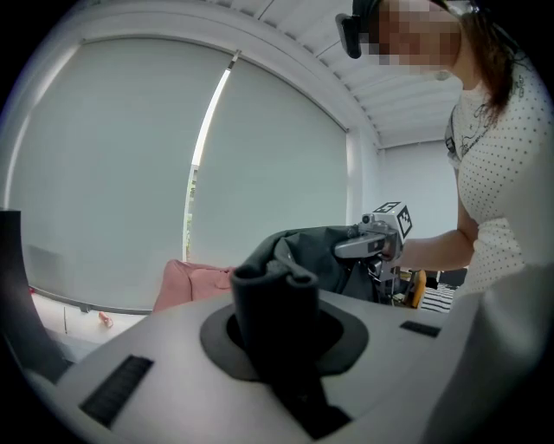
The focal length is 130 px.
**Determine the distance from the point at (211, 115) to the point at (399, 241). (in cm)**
~109.5 centimetres

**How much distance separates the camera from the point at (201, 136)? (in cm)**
~64.4 centimetres

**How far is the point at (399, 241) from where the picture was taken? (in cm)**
~20.6 centimetres

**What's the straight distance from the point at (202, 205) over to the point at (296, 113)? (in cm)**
~119.8 centimetres

